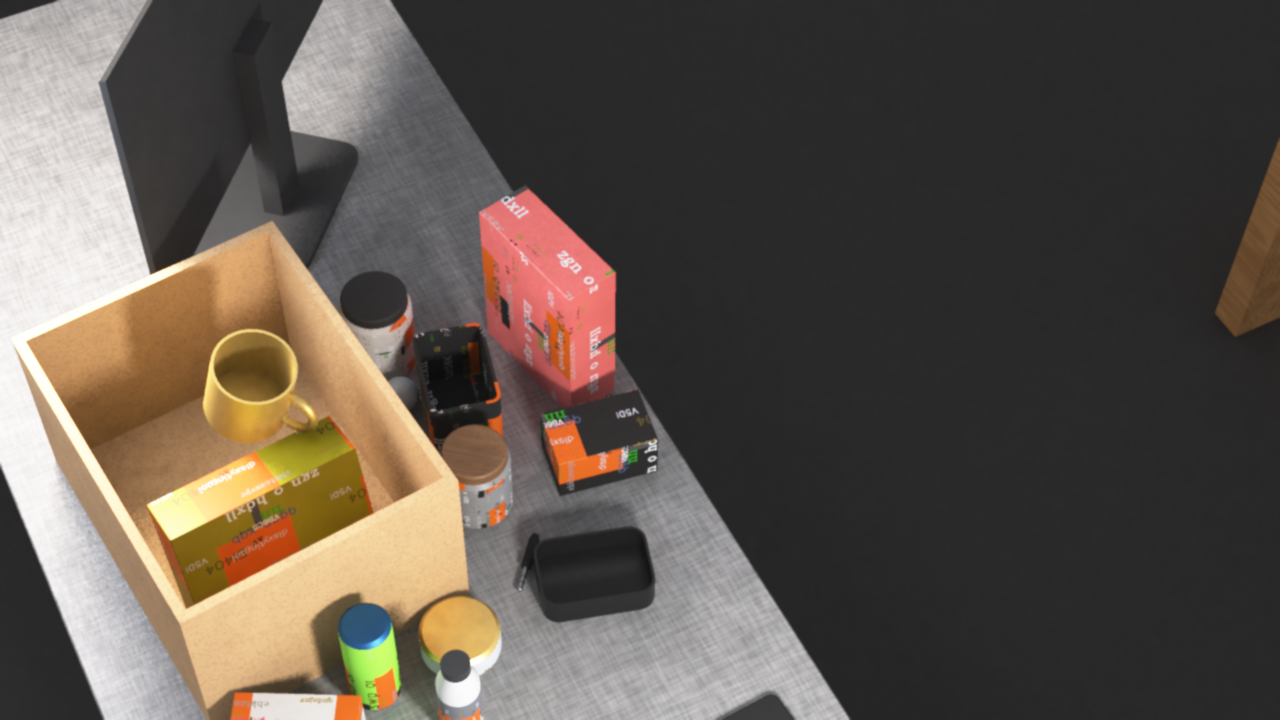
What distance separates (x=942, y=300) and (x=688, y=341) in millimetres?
454

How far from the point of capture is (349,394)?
2278 millimetres

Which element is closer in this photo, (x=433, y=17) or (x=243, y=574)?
(x=243, y=574)

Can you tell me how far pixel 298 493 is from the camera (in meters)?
2.15

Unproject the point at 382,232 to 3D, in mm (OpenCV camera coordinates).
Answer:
(-312, -154, 2562)

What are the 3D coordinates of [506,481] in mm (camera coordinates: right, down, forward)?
(-143, 130, 2264)

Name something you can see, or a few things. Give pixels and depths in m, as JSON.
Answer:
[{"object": "bin", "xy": [456, 381], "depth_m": 2.424}, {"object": "plug", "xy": [527, 560], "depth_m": 2.269}]

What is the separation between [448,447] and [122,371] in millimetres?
370

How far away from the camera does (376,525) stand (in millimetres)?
2053

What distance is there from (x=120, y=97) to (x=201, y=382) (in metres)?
0.42

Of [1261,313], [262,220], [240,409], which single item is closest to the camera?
[240,409]

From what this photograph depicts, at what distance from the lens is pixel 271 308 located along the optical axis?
7.763ft

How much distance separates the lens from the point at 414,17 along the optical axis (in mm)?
4094

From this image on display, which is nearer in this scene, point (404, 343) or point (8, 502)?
point (404, 343)

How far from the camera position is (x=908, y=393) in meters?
3.56

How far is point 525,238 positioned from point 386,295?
7.25 inches

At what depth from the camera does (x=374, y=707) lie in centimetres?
216.1

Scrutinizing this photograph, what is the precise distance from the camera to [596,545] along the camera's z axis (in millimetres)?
2285
